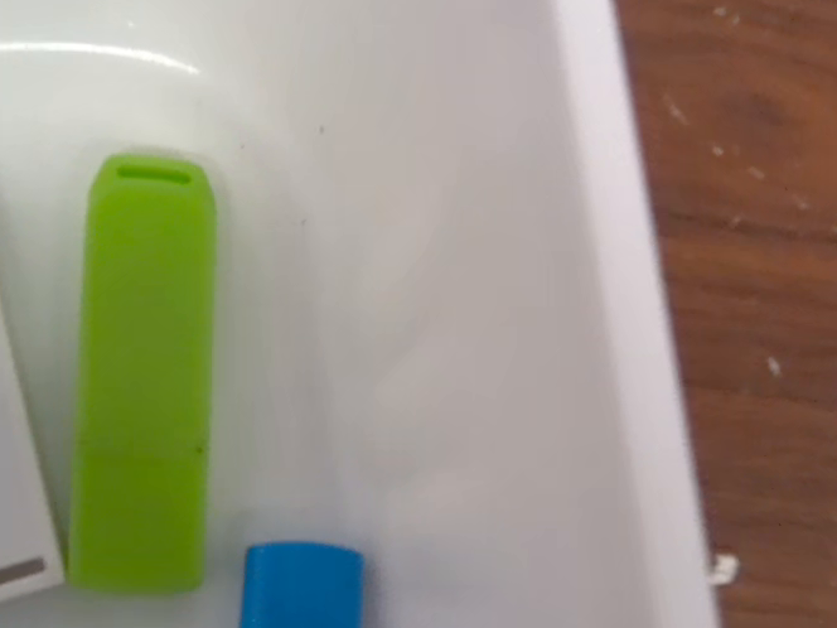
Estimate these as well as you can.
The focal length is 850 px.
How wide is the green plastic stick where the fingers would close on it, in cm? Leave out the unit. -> 1.8
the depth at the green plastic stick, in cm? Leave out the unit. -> 11.6
